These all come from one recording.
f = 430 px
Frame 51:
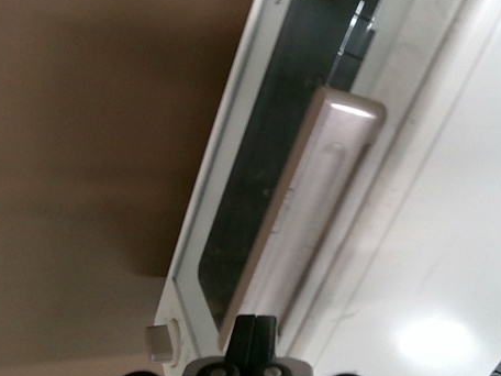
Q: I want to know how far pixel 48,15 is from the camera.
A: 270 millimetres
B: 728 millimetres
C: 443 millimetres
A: A
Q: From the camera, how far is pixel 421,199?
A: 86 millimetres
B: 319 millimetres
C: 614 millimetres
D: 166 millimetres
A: D
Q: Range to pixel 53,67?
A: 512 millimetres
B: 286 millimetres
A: B
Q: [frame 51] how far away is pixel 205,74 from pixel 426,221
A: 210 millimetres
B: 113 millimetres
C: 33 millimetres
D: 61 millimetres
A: A
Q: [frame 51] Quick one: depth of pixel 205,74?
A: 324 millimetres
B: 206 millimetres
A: A
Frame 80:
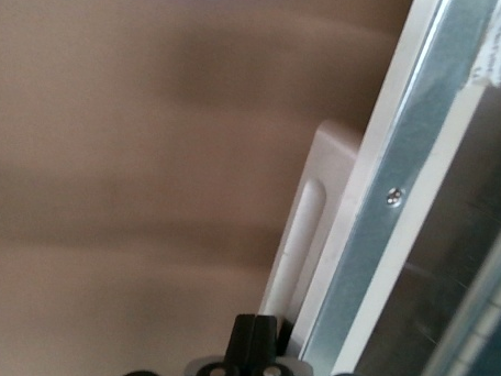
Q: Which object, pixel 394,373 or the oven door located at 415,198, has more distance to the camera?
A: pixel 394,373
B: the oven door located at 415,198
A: A
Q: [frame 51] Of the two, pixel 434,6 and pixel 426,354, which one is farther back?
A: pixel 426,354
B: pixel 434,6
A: A
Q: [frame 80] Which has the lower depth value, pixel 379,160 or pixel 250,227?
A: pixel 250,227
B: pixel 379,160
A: B
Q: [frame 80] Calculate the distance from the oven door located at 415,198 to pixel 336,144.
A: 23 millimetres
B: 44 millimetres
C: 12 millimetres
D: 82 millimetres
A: B
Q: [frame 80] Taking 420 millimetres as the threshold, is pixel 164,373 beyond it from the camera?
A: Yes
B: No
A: B
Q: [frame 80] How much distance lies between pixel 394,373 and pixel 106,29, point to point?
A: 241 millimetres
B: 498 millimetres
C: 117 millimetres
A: A
